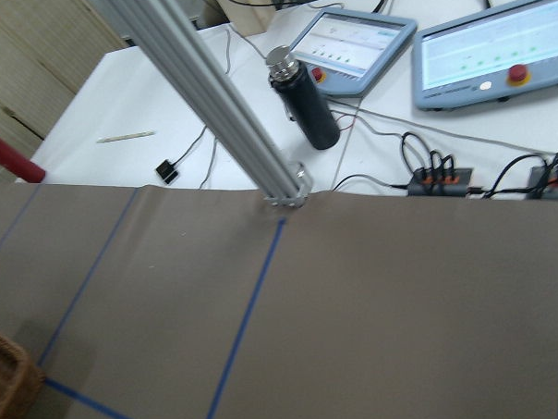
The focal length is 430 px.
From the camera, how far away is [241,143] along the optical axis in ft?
1.909

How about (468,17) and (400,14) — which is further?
(400,14)

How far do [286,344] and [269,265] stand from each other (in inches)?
4.59

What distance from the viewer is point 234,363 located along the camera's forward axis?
1.793ft

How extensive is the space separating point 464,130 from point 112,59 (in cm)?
113.6

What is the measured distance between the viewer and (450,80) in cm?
74.1

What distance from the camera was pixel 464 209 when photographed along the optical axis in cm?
56.0

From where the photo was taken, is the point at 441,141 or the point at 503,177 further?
the point at 441,141

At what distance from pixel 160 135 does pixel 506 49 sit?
0.776 metres

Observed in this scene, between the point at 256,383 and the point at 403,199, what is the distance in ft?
1.030

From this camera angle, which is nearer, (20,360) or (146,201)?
(20,360)

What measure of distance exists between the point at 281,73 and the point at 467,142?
0.333 metres

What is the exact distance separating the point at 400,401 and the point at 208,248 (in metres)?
0.345

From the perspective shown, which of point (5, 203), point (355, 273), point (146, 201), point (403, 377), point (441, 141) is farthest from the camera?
point (5, 203)

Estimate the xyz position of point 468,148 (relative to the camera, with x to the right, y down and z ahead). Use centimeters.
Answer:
(31.8, -10.2, 71.0)

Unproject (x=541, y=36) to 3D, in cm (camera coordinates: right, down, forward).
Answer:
(44.2, -29.1, 70.8)

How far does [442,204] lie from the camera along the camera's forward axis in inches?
22.64

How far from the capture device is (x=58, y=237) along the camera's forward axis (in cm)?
79.9

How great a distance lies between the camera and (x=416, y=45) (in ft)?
2.749

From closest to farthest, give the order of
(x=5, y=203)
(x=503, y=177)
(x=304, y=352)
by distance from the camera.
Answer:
(x=304, y=352), (x=503, y=177), (x=5, y=203)

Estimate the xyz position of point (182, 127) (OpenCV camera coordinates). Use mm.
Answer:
(-240, -205, 1061)

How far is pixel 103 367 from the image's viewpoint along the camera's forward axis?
1.989ft

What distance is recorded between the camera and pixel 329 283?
56.3cm
